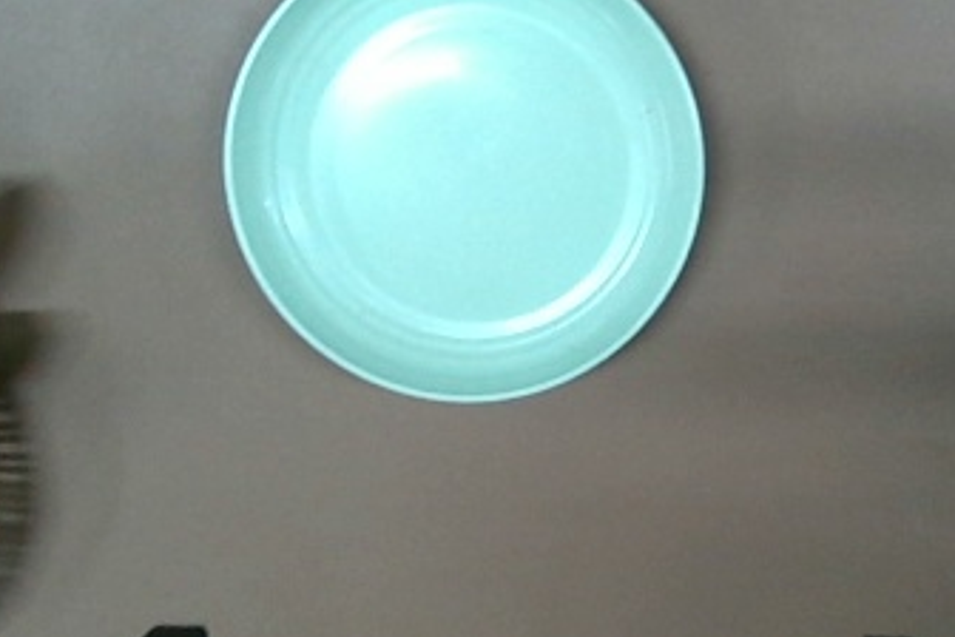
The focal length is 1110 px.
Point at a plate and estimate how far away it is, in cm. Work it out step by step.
Location: (467, 140)
Edge pixels: (225, 162), (703, 162)
Apparent span = 703 - 225 = 478 px
Actual span ~ 19.9 cm
Distance = focal length * actual span / apparent span = 1110 * 19.9 / 478 = 46.2 cm
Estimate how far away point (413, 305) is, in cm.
48.7
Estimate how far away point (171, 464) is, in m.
0.509
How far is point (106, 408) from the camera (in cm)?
50.2
